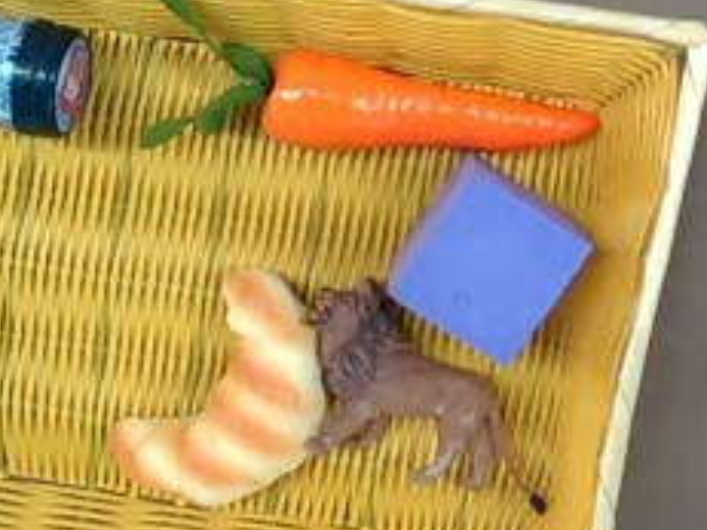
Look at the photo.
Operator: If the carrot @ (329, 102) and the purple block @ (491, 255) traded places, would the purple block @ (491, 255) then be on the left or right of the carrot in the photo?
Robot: left
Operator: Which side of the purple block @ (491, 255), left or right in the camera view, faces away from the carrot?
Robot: right
